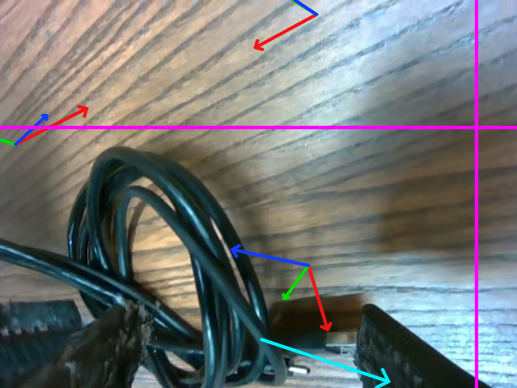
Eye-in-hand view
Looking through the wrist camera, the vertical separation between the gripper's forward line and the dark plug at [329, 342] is 3.5 cm down.
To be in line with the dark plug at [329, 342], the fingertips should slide 2.8 cm to the right.
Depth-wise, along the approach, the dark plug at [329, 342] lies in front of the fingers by 2.5 cm.
